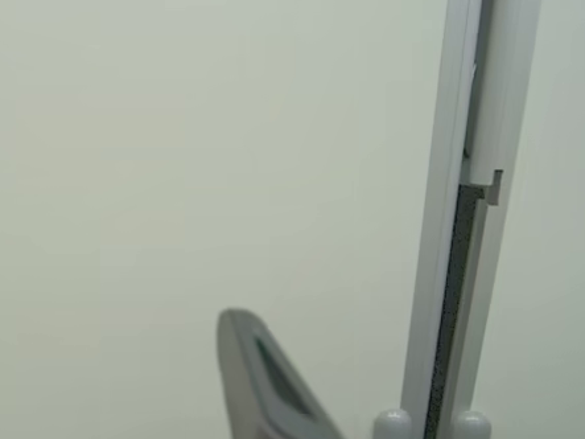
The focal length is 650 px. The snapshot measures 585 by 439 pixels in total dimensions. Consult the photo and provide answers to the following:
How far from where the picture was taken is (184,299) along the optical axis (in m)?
0.690

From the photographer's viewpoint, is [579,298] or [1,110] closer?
[1,110]

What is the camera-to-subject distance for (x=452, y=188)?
2.320 ft

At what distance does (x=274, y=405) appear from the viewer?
8.5cm

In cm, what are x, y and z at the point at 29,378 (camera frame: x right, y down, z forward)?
(-29.3, 18.0, 68.4)

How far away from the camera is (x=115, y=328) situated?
0.686 metres

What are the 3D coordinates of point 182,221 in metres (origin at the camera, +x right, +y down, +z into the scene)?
(-0.111, 0.001, 0.671)

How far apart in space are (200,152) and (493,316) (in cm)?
34.7

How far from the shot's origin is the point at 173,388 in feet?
2.337

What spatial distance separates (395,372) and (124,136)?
38.4 centimetres

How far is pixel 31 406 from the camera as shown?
692 mm

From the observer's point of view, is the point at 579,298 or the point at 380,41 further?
the point at 579,298

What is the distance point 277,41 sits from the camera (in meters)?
0.646

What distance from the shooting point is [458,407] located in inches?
30.08

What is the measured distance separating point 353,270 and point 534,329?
0.197 m

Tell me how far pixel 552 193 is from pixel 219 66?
34.2 cm

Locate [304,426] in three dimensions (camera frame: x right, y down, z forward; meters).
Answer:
(0.002, 0.026, 0.082)

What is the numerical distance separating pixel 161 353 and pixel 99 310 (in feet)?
0.280

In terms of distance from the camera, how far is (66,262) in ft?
2.168

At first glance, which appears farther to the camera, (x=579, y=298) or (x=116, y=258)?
(x=579, y=298)

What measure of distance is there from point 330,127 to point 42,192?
11.52 inches
